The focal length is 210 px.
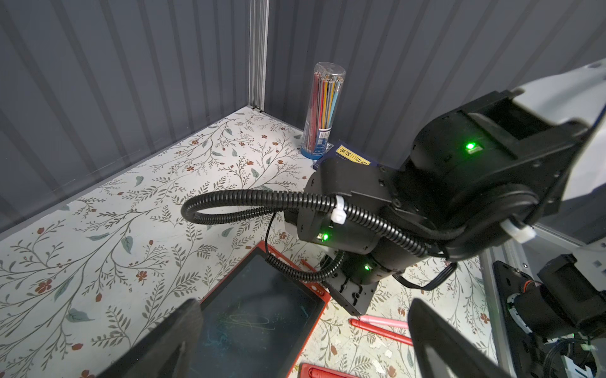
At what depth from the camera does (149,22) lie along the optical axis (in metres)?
0.379

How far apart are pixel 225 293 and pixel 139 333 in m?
0.102

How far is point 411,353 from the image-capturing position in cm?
29.8

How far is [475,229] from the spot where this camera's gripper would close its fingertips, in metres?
0.108

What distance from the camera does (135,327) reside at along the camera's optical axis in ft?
0.851

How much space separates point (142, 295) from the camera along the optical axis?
0.283 m

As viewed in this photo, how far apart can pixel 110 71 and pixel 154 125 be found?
4.78 inches

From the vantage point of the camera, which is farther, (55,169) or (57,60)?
(55,169)

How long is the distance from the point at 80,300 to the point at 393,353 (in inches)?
16.37

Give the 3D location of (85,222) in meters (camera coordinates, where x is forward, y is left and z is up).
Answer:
(0.334, 0.344, -0.051)

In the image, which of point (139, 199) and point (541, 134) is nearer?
point (541, 134)

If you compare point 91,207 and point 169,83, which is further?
point 169,83

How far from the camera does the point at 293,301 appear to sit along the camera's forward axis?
0.312 meters

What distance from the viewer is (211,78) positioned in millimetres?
553

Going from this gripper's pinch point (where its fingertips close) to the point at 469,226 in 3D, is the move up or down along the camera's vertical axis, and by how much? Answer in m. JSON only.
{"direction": "up", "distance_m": 0.030}

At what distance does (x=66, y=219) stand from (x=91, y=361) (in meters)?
0.217

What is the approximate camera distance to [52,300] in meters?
0.261

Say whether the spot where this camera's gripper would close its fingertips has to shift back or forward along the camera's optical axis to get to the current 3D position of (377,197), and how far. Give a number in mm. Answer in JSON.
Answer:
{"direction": "forward", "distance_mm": 53}

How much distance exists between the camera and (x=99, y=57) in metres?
0.338

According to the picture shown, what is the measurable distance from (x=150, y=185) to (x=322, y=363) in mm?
406

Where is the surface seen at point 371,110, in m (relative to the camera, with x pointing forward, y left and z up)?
(0.589, -0.192, 0.204)

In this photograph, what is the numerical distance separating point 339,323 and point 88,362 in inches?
11.70

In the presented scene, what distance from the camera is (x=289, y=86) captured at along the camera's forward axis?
665mm

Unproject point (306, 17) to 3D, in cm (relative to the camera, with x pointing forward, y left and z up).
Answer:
(54.3, -1.0, 41.0)

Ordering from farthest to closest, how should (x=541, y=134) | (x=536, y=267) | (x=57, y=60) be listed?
(x=536, y=267)
(x=57, y=60)
(x=541, y=134)

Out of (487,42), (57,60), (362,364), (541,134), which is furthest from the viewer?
(487,42)

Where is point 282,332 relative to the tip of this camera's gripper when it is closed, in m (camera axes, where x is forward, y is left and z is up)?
(0.188, 0.028, -0.130)
